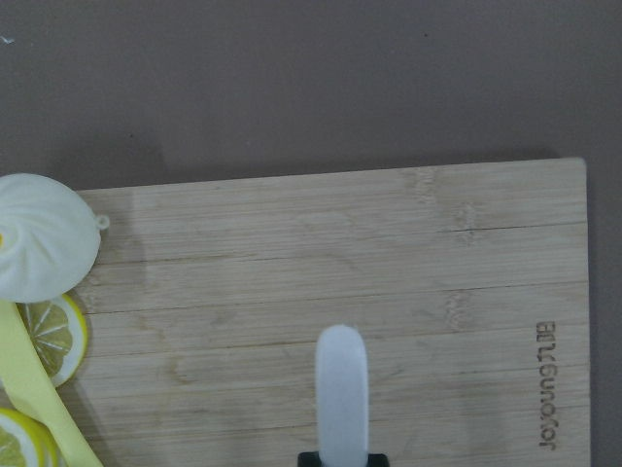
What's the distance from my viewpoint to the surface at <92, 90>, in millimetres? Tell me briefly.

237 millimetres, roughly.

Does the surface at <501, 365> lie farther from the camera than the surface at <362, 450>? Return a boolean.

true

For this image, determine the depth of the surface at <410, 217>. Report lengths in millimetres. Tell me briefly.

Looks like 234 millimetres.

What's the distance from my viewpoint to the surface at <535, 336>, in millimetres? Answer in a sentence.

The depth is 242 millimetres.

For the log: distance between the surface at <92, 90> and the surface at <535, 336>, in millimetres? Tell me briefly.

About 269 millimetres, straight-line.

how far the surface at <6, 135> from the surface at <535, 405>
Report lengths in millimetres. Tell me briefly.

Straight line: 318 millimetres.

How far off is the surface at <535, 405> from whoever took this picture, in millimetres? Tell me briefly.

Approximately 245 millimetres.

